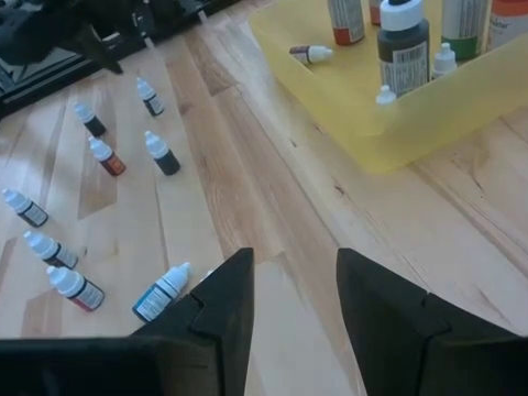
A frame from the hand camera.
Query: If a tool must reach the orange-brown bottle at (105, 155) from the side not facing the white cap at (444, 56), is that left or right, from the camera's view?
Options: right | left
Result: left
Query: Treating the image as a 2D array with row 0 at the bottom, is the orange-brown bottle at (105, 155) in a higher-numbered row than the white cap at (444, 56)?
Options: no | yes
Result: no
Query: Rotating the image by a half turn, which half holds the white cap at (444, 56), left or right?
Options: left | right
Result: left
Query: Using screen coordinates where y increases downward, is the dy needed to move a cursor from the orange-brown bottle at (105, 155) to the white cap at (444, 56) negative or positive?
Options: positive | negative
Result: negative
